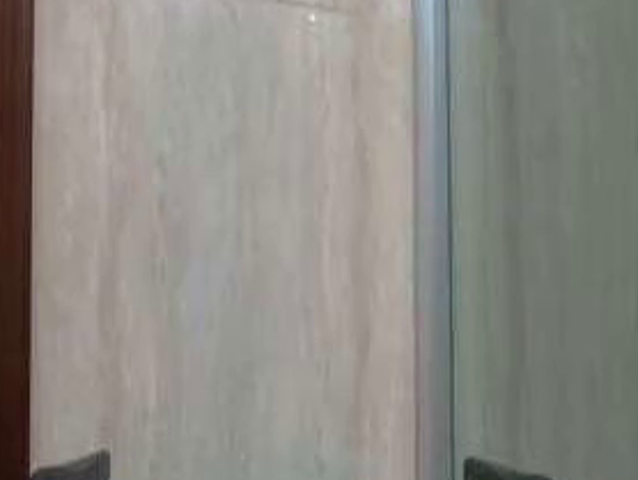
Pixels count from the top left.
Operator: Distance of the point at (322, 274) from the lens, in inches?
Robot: 39.0
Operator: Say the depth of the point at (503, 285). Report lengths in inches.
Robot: 37.7
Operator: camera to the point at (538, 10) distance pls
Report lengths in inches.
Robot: 36.5
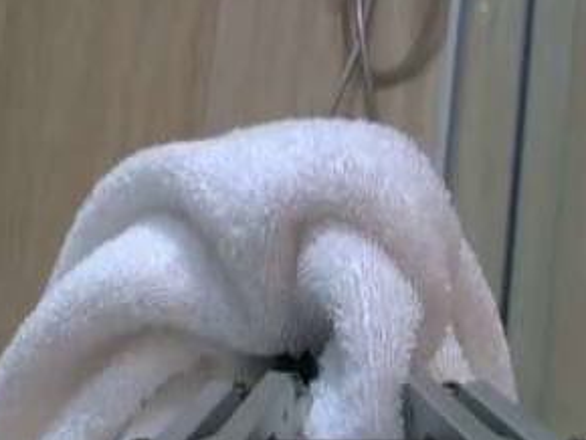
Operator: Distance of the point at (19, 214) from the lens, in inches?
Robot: 43.6
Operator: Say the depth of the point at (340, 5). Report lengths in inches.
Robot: 48.2
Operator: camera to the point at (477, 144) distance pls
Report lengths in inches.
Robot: 40.8
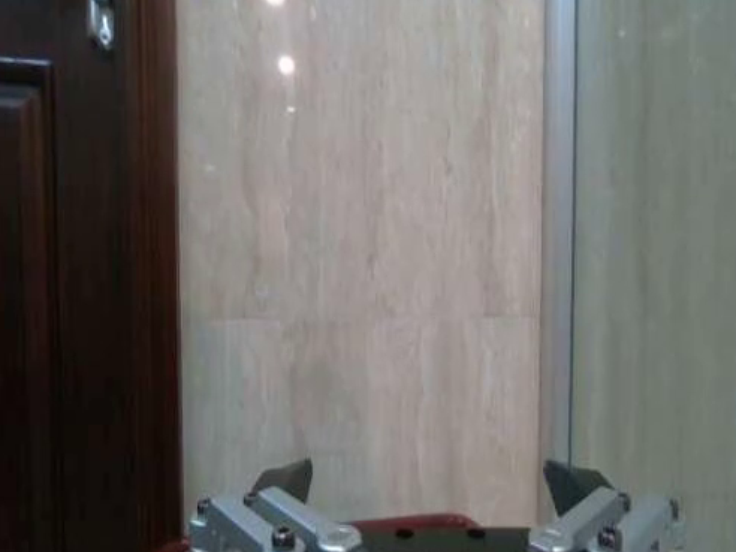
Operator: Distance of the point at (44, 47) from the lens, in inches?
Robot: 29.4
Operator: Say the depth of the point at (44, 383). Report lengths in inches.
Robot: 29.4
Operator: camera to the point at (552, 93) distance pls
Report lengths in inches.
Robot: 26.8
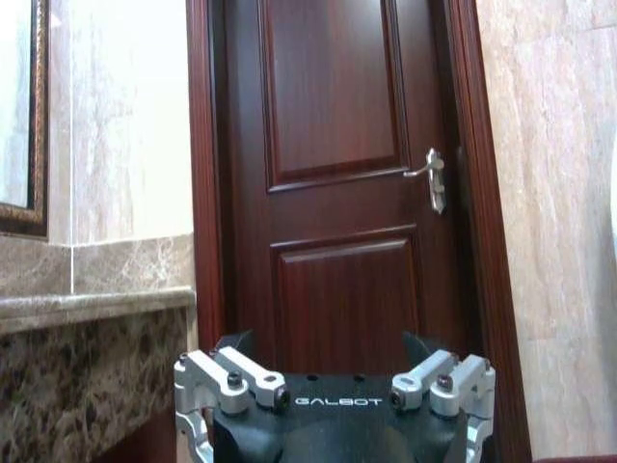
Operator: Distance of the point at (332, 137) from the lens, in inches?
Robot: 40.6
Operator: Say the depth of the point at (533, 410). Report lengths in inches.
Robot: 32.0
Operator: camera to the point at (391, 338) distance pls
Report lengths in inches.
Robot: 37.9
